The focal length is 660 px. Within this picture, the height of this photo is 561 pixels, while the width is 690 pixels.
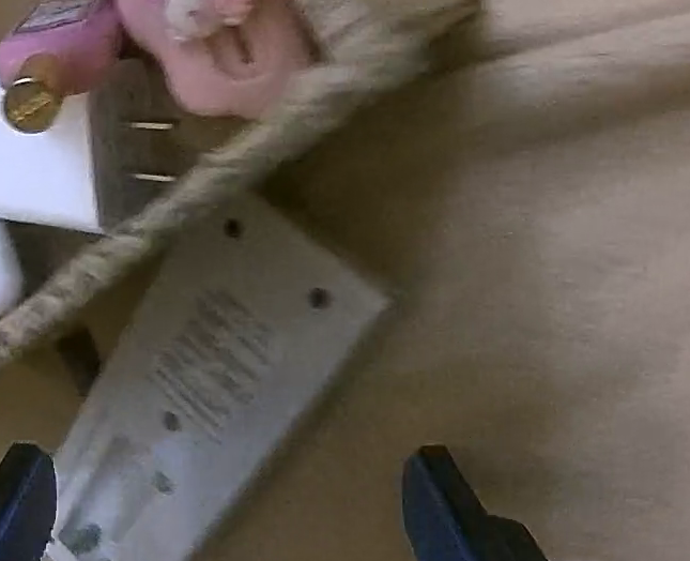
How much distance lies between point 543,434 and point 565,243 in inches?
1.37

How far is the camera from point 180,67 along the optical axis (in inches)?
5.25

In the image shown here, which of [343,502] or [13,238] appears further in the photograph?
[13,238]

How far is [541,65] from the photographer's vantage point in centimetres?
11.0

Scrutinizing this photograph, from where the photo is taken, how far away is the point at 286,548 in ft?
0.475

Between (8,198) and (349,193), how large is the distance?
84mm

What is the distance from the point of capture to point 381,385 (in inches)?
5.19

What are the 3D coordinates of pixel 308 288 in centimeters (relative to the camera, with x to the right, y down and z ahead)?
(-0.7, 0.2, 13.1)

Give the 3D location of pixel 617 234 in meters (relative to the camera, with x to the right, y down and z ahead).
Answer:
(0.048, -0.008, 0.108)

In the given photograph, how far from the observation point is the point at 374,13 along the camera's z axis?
4.0 cm

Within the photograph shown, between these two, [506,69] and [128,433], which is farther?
[128,433]

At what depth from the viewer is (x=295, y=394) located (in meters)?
0.134

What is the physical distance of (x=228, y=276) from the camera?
0.137 m

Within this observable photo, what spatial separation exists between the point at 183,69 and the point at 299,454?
0.288 feet

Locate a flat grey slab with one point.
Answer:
(218, 394)

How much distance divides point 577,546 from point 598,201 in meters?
0.064

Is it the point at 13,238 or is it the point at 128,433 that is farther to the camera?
the point at 13,238

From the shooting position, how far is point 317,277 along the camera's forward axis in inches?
5.11
